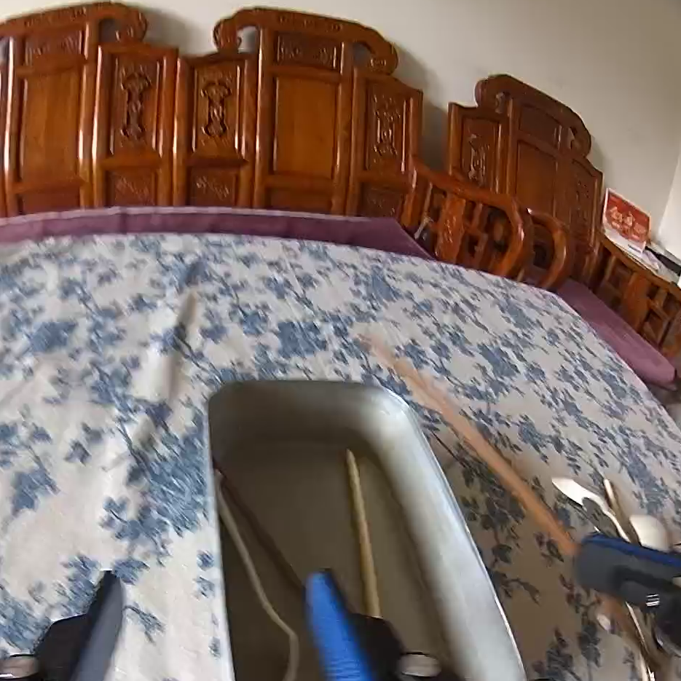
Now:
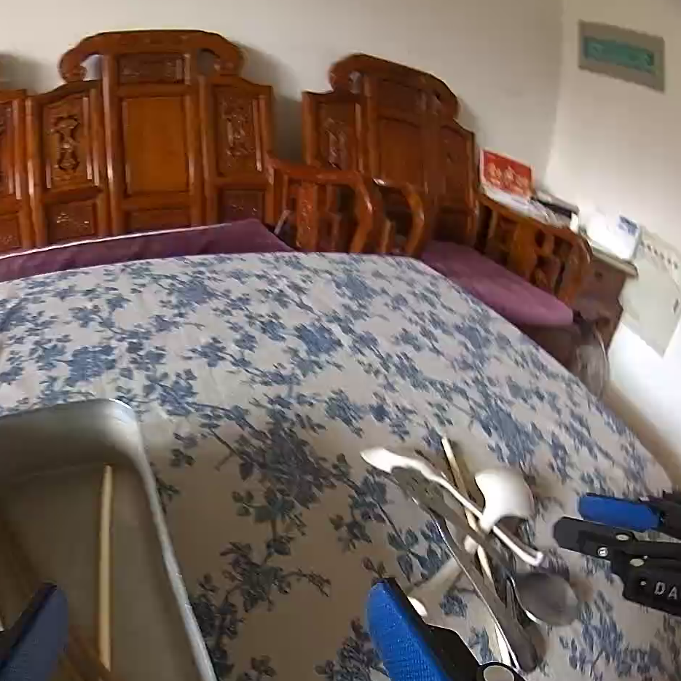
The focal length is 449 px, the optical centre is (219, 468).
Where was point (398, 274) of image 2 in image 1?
[546, 308]
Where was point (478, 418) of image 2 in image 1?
[625, 465]
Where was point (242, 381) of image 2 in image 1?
[447, 389]
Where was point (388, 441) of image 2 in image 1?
[567, 472]
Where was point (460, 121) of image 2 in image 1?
[591, 159]
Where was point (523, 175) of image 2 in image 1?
[641, 223]
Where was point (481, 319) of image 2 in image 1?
[616, 368]
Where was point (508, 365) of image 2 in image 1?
[640, 419]
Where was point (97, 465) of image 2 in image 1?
[337, 447]
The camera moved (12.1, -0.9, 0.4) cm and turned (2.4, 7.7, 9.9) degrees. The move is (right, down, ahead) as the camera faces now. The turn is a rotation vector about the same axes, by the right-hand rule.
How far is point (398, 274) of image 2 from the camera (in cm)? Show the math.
Match in image 1: (546, 308)
Lens distortion: too large to triangulate
Depth by eye: about 63.5 cm
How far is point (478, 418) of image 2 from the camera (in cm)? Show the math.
Match in image 1: (625, 465)
Lens distortion: too large to triangulate
Depth by eye: about 36.5 cm
